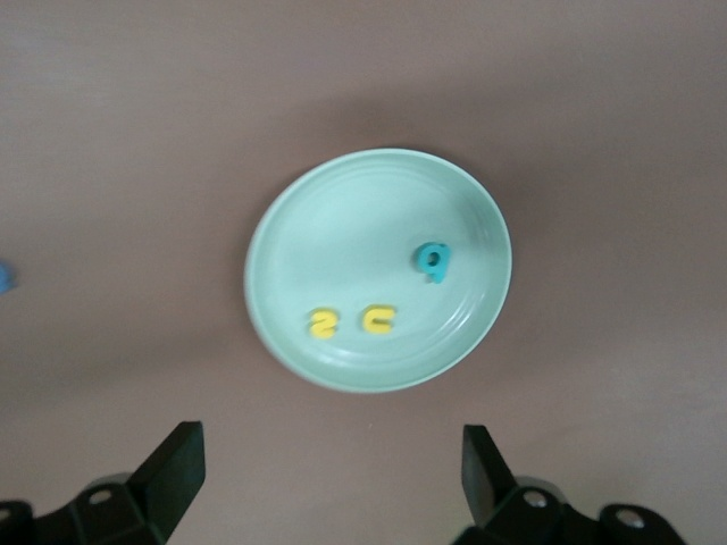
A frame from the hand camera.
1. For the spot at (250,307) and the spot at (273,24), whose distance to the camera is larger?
the spot at (250,307)
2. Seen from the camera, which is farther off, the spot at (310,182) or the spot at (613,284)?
the spot at (613,284)
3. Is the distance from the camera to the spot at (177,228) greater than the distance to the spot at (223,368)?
no
